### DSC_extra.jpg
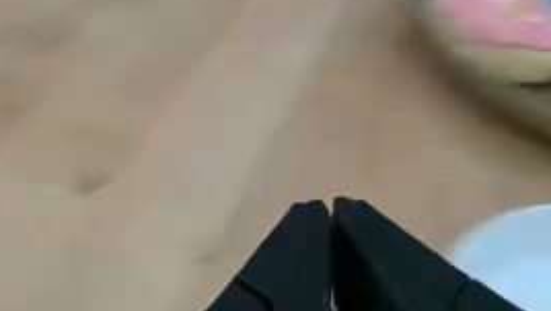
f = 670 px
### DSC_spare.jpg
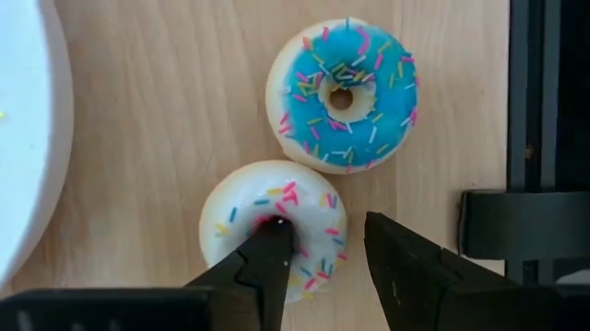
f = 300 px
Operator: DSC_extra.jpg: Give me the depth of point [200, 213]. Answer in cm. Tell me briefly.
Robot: 26.5cm or so.
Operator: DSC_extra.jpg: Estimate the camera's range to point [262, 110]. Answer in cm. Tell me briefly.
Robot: Maybe 32.0cm.
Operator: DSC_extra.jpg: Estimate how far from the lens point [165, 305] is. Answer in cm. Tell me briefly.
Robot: 23.1cm, roughly.
